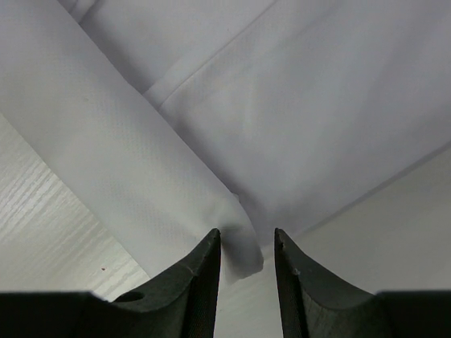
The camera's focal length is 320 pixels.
How far is the white cloth at (61, 94) laterally from where the fingertips are?
Answer:
8.8 centimetres left
